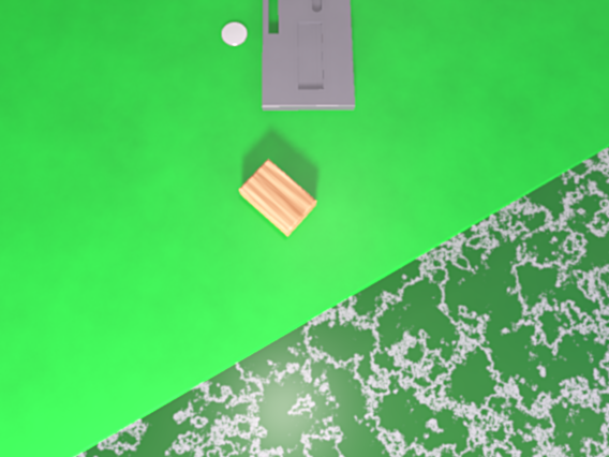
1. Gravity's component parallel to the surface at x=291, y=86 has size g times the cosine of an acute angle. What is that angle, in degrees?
90
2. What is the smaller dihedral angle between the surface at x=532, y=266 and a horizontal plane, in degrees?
0
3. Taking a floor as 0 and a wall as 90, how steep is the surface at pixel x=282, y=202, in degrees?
0
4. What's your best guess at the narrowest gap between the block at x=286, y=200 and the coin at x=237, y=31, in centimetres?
12
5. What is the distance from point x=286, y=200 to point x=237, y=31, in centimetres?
18
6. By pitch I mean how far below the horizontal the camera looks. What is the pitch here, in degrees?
81
